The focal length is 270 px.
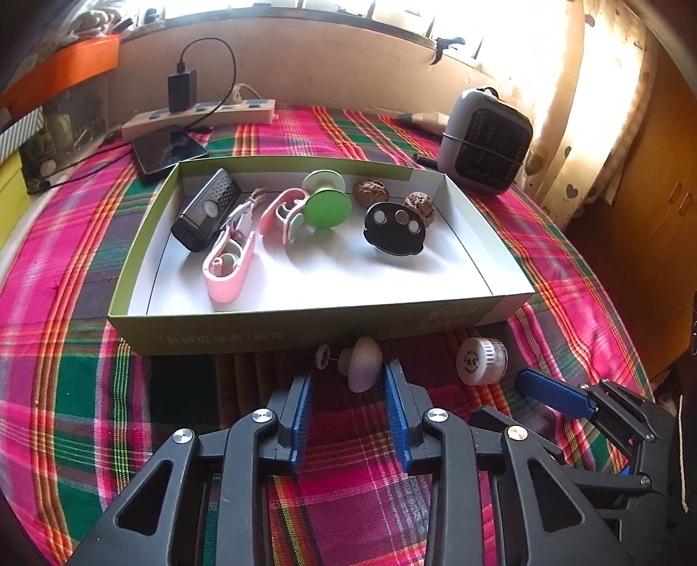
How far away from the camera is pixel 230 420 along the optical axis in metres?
0.10

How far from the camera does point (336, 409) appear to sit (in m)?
0.12

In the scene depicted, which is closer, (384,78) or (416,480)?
(416,480)

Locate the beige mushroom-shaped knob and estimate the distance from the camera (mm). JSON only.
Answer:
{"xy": [365, 364], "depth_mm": 114}

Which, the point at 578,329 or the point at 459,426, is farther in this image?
the point at 578,329

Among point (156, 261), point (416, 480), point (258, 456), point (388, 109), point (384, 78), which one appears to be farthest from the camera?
point (388, 109)

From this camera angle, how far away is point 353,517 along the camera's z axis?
88mm

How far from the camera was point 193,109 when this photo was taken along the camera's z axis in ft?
0.94

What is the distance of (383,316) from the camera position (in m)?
0.12

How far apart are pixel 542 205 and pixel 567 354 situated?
83.3 cm

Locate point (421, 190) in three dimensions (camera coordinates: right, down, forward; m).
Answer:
(0.071, -0.103, 0.241)

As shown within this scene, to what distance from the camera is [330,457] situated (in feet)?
0.34

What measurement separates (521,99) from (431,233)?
19.65 inches

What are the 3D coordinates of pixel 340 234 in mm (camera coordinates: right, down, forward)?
(-5, -45, 192)

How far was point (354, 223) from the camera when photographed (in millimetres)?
203

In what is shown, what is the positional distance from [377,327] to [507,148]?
0.994 feet

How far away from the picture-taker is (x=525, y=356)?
6.43 inches

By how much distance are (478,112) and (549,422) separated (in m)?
0.32
